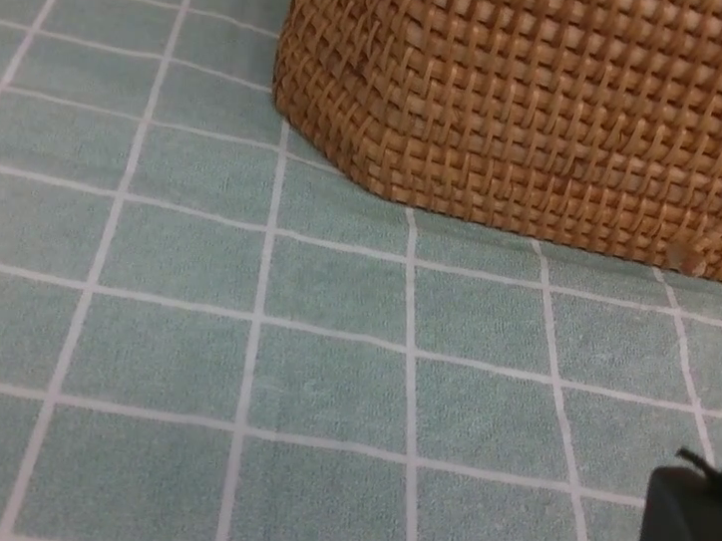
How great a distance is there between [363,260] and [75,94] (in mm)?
124

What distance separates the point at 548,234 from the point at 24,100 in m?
0.19

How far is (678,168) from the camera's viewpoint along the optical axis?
0.30 meters

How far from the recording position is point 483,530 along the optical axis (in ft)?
0.80

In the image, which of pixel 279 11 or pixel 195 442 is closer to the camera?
pixel 195 442

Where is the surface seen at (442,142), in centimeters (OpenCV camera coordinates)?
(2.7, -4.3, 30.5)

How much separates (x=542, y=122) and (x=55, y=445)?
7.04 inches

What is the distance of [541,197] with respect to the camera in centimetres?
31.7

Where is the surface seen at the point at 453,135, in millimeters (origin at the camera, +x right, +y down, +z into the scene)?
(31, -45, 302)

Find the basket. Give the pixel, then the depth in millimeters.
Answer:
[609,104], 288 millimeters

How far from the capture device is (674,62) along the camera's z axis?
274mm

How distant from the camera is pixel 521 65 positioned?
0.28 metres

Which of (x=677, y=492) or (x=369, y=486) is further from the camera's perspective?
(x=369, y=486)

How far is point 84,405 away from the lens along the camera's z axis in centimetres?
23.7

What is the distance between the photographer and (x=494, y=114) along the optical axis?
0.966 feet

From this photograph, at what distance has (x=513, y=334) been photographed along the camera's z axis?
1.004 feet

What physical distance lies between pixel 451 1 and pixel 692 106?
0.08 metres

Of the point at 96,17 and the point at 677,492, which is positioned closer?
the point at 677,492
